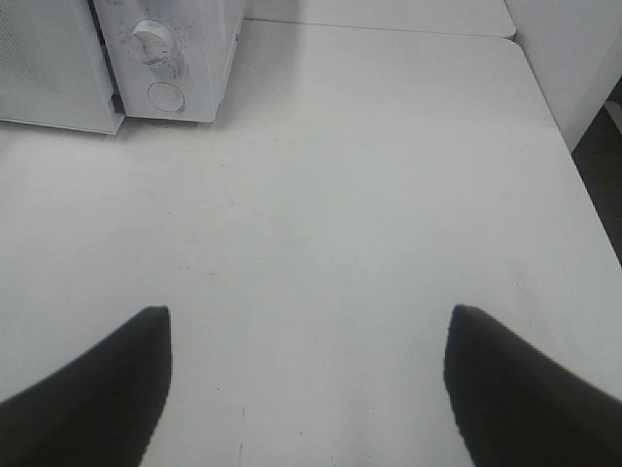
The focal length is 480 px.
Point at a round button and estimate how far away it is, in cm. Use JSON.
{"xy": [165, 96], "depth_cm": 49.1}
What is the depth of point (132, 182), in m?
0.477
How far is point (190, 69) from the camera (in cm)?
46.5
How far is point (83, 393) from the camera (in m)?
0.078
